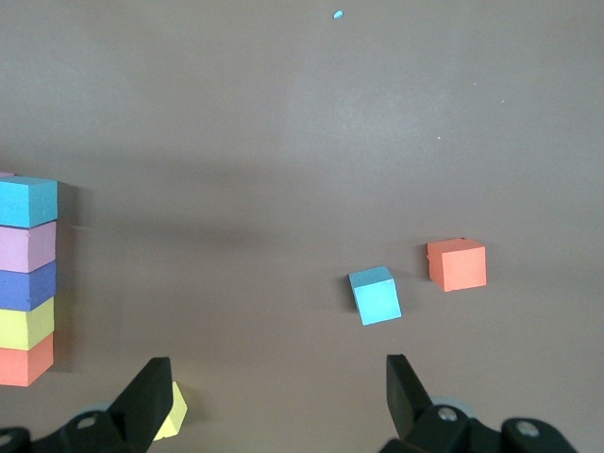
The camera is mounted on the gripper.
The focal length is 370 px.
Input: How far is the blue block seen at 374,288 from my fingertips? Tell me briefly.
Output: I'd put it at 14.7 inches.
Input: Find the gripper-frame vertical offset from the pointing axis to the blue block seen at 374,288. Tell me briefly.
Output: Shift 2.6 inches down.
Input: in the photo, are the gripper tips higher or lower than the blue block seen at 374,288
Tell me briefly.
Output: In the photo, the gripper tips appear lower than the blue block seen at 374,288.
